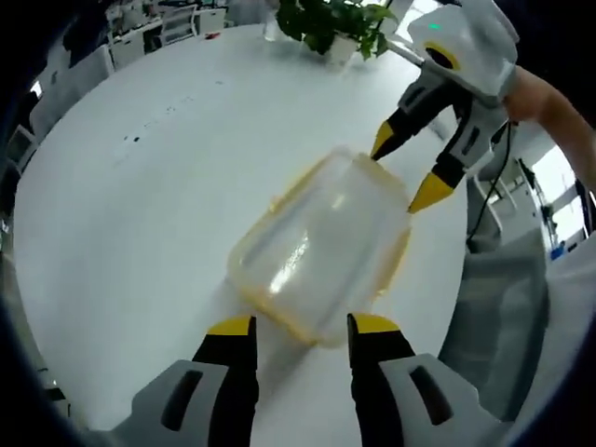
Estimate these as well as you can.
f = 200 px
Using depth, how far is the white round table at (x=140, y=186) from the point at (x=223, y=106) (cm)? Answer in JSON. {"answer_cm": 19.5}
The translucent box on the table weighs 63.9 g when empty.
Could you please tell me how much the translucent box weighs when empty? 63.9 g
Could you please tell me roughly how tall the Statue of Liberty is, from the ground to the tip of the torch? About 93 metres
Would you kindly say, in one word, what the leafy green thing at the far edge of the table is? Plant
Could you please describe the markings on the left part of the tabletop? A few small dark specks
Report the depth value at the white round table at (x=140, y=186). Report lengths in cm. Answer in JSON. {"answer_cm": 19.7}
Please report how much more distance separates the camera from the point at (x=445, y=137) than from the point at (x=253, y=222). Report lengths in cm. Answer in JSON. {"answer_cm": 21.6}
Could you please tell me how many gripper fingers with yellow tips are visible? There are four gripper fingers with yellow tips.
